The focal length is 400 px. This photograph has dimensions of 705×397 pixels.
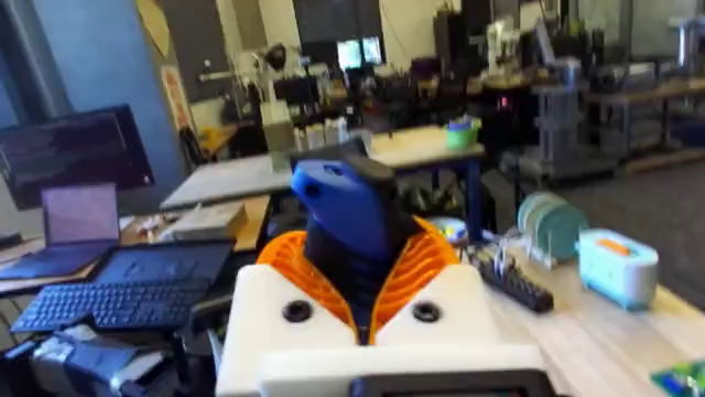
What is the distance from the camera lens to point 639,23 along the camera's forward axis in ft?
13.89

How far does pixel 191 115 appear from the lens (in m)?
3.02

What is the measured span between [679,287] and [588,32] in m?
2.86

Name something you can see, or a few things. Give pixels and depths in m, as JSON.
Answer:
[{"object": "blue partition wall", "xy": [82, 66], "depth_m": 2.430}, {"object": "monitor", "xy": [358, 52], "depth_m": 5.380}, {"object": "laptop", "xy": [76, 238], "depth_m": 1.558}, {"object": "black keyboard", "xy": [110, 289], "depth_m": 0.984}, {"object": "grey floor", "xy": [650, 199], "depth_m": 2.950}]

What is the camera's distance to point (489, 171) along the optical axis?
3.82 m

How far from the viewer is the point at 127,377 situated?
14.58 inches

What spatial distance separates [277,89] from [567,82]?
2.90 metres

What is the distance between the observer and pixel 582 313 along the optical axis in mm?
672

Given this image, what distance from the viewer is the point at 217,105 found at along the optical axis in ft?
14.11

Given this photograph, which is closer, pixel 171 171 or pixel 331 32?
pixel 171 171

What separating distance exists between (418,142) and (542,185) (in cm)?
157.4

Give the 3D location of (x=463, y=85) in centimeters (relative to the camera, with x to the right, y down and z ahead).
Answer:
(113.5, -115.4, 432.6)

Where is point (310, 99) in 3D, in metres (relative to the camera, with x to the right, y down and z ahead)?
(-0.533, -1.050, 4.544)

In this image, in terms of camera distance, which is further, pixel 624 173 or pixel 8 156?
pixel 624 173

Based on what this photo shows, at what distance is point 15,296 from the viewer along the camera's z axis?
127.7cm

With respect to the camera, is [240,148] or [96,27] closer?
[96,27]

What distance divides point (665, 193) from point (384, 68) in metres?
3.58

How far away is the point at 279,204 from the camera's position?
6.472 feet
